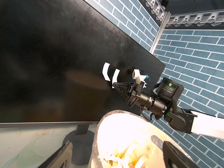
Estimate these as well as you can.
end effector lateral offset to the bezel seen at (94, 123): Left 10.2 cm.
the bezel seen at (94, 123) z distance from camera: 41.8 cm.
